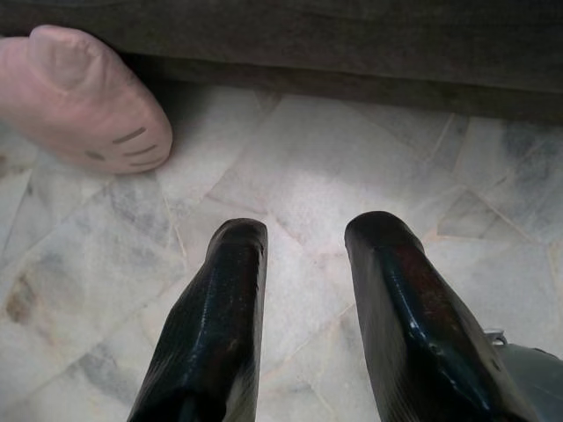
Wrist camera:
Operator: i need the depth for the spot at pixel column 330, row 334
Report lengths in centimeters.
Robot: 65.2 cm.
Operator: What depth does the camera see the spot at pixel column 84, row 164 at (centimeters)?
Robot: 79.9 cm.
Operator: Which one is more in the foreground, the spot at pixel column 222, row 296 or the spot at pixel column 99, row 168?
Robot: The spot at pixel column 222, row 296.
